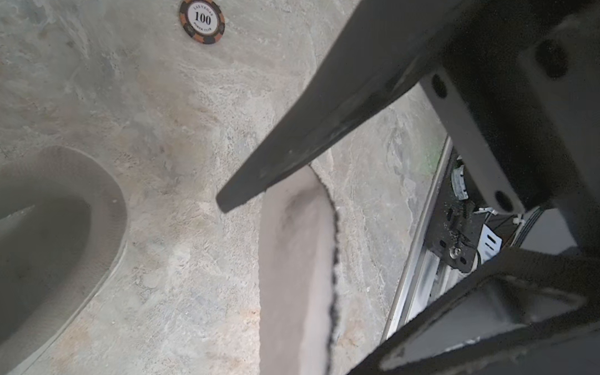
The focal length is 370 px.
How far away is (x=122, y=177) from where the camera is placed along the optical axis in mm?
272

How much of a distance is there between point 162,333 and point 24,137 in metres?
0.16

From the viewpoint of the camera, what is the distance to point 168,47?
0.32 metres

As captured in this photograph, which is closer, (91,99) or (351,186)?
(91,99)

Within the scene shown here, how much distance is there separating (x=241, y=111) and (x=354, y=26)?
26.1cm

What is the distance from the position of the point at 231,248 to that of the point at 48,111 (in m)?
0.16

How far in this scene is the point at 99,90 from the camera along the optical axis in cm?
27.9

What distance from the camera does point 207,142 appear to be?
0.32m

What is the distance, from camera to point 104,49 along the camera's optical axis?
28.9 centimetres

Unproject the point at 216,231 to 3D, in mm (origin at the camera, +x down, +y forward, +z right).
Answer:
(36, 301, -70)

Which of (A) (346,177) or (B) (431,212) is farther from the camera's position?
(B) (431,212)

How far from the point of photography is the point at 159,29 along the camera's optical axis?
0.32 meters

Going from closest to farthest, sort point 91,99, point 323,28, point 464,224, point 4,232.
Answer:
point 4,232
point 91,99
point 323,28
point 464,224

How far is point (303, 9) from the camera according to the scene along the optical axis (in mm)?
408

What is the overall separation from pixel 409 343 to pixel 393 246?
30.9cm

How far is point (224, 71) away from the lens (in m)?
0.34

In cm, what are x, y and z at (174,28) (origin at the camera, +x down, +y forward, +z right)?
(-12.1, 32.4, -10.7)
